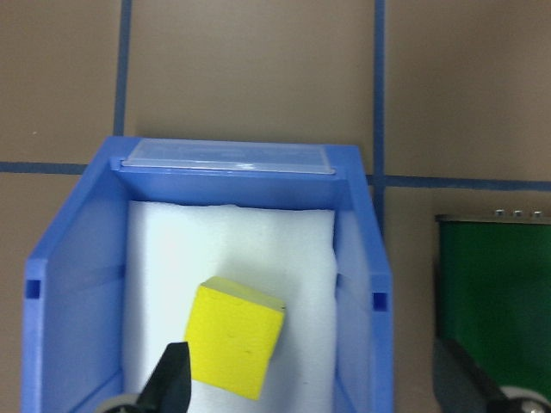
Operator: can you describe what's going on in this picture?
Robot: a blue plastic bin lined with white material sits on a tan surface marked with dark blue lines, and there's a yellow block inside it. part of a dark green object shows at the right, and dark gripper fingers poke in along the bottom edge.
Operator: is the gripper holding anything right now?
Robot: no, its fingers are apart with nothing between them that i can see.
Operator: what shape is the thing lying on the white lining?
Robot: it's a block, roughly like a cube.
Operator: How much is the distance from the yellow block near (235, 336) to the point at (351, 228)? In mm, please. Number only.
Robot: 105
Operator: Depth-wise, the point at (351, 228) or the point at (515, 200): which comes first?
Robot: point at (351, 228)
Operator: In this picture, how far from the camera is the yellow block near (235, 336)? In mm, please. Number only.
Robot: 260
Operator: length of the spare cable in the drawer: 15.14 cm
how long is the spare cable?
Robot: 15.14 cm
